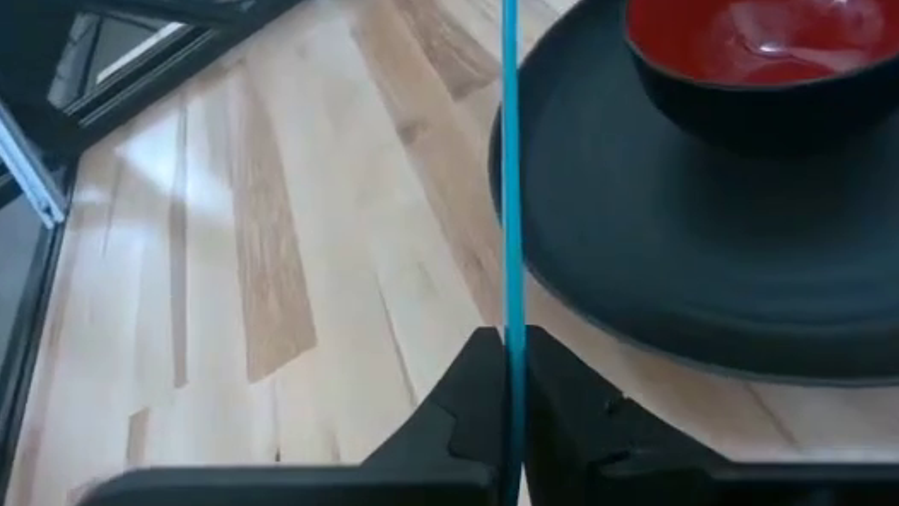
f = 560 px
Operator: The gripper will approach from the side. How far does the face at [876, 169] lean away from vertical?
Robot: 90 deg.
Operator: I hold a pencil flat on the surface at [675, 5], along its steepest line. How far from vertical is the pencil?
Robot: 41 deg.
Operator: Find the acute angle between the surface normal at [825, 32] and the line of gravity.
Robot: 8 deg.
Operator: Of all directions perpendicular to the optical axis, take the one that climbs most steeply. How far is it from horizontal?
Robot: 42 deg.
